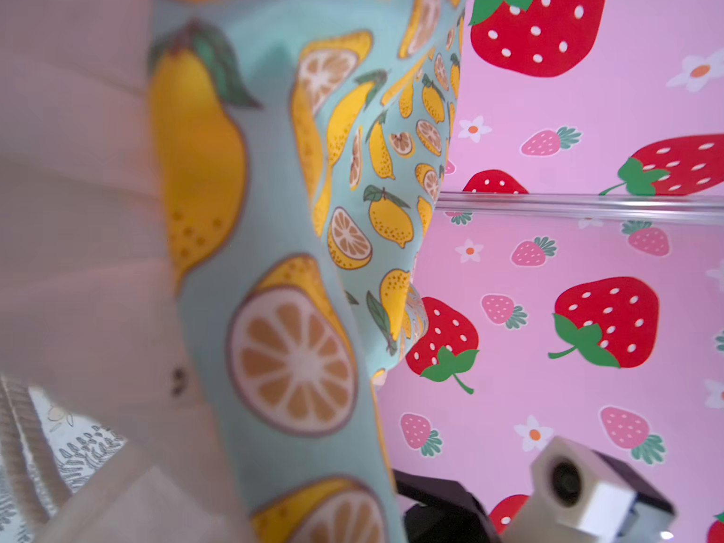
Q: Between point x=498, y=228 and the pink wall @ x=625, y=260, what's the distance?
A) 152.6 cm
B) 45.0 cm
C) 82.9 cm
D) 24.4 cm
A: D)
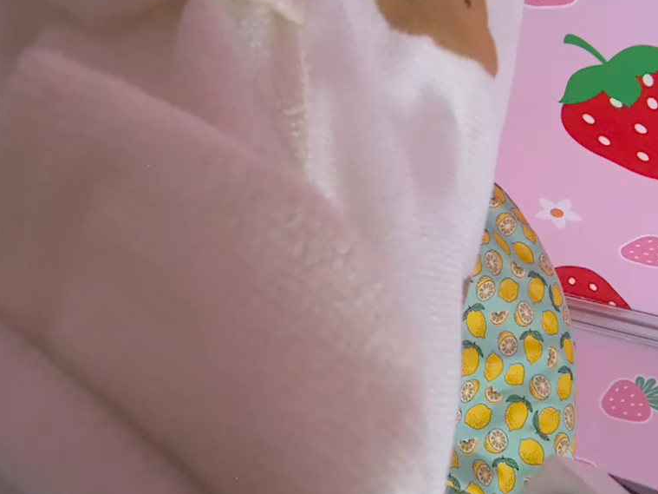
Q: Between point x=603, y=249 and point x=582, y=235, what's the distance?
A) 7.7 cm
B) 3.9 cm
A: B)
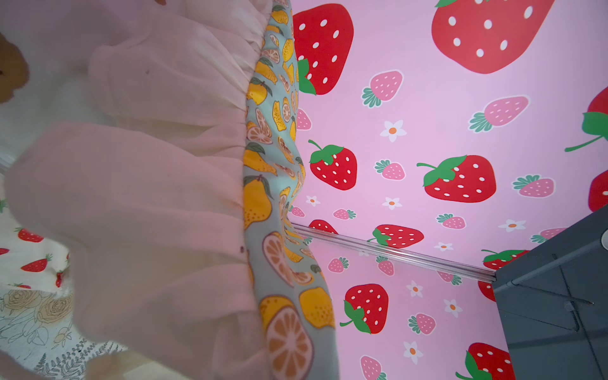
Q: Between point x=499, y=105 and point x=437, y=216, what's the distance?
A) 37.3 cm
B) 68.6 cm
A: A)
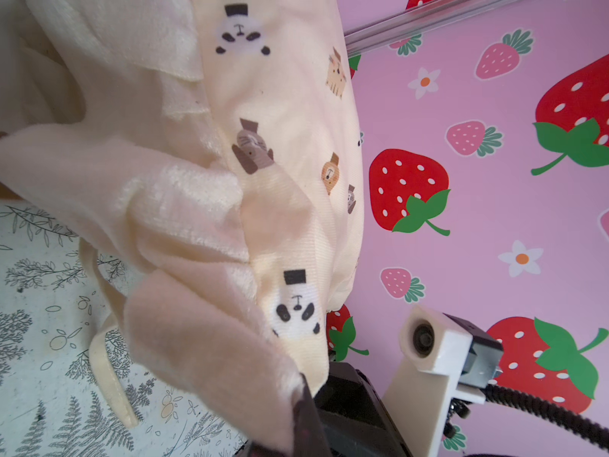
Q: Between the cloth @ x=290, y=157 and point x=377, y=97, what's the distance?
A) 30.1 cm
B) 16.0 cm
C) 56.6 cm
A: C)
